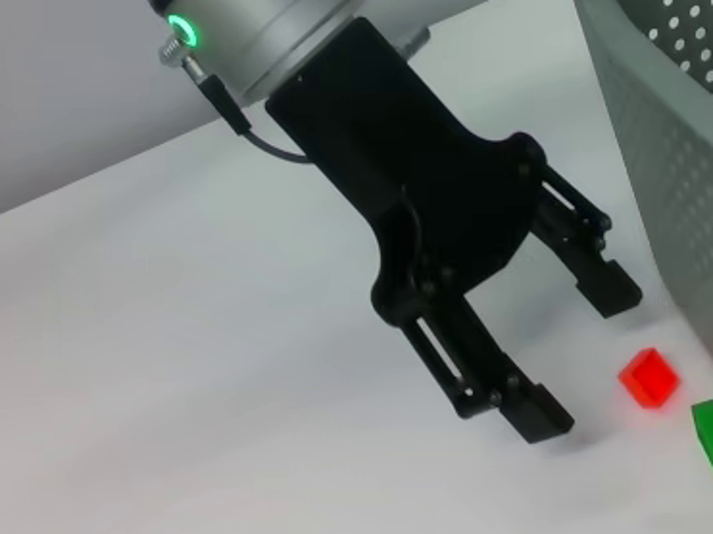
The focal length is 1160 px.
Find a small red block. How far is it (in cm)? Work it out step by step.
Location: (648, 377)
Endpoints: (632, 361), (667, 396)
Apparent size = sqrt((667 - 632)^2 + (396 - 361)^2) = 49 px
True size: about 1.8 cm
Depth = focal length * true size / apparent size = 1160 * 1.8 / 49 = 42.6 cm
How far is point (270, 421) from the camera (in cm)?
49.5
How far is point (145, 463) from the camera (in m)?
0.50
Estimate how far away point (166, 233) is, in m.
0.65
